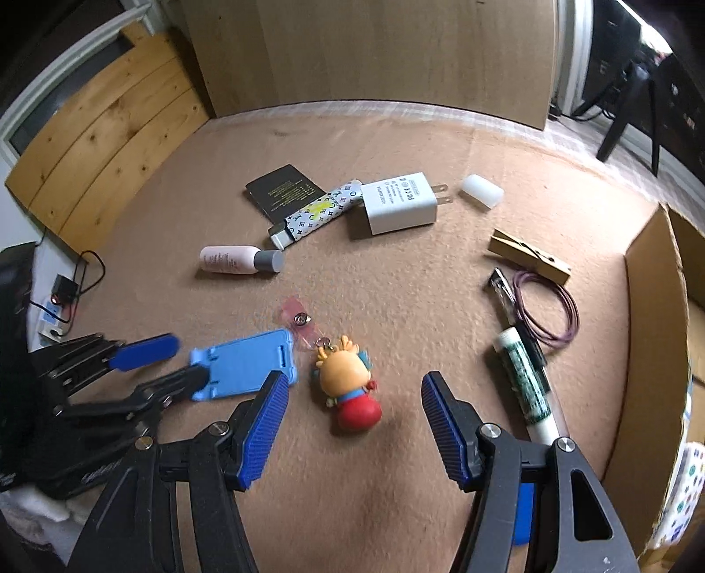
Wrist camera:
> am i right that pixel 275,112 is further from camera than pixel 276,164
Write 1 for yes and 0 for no.
1
> Does the tan-covered table @ 396,132 or pixel 189,322 sit farther from the camera?
the tan-covered table @ 396,132
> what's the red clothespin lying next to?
The clothespin is actually plain wood-coloured, not red, and it's next to a coiled purple cord.
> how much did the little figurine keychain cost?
Can't tell from the photo.
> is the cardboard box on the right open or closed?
It's open at the top.
> depth from camera for pixel 271,368
about 15.3 cm
> Is pixel 135,236 out past 20 cm from the camera? Write 1 for yes and 0 for no.
1
